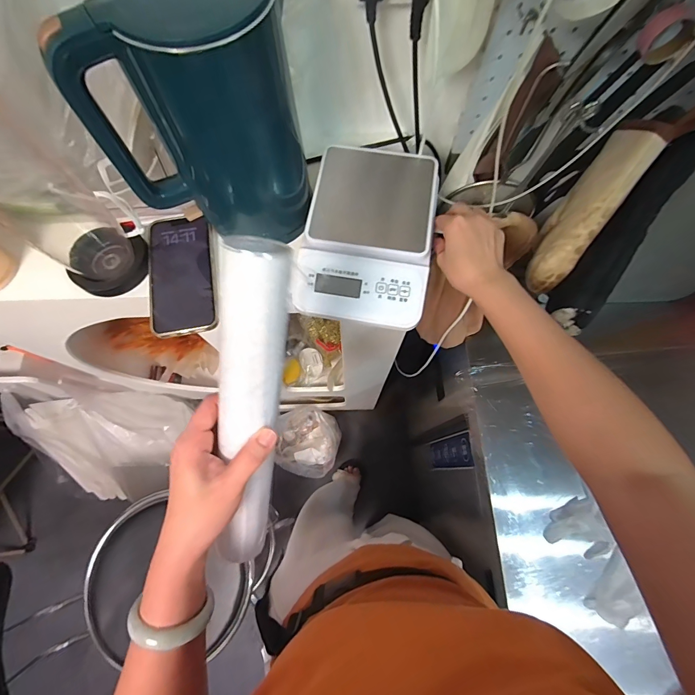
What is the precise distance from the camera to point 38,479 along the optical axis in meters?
1.332

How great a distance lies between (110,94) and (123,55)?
4.41 inches

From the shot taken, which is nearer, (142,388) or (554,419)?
(554,419)

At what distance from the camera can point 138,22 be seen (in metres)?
0.255

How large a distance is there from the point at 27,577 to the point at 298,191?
70.13 inches

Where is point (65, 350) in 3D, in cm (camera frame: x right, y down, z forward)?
(-51.0, 0.6, 64.3)

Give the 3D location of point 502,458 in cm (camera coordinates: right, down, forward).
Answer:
(26.8, 19.2, 61.3)

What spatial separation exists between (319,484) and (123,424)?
692mm

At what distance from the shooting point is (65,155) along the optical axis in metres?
0.410

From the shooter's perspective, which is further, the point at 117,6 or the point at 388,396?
the point at 388,396

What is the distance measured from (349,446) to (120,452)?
80.0cm

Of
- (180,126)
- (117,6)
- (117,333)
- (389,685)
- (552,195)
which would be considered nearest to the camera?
(389,685)

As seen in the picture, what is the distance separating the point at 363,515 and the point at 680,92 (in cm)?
141.2

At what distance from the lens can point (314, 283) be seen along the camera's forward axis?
1.406ft

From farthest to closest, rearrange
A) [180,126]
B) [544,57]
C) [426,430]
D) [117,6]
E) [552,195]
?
1. [426,430]
2. [552,195]
3. [544,57]
4. [180,126]
5. [117,6]

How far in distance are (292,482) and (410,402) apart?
0.544m

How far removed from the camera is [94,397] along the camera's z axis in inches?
36.70

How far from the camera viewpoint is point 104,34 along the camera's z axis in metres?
0.253

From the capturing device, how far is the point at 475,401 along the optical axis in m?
0.631

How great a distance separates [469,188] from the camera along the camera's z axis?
0.514 meters

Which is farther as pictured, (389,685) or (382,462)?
(382,462)

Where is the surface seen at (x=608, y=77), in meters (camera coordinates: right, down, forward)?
(0.344, -0.355, 0.468)

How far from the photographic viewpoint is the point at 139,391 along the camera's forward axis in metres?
1.011
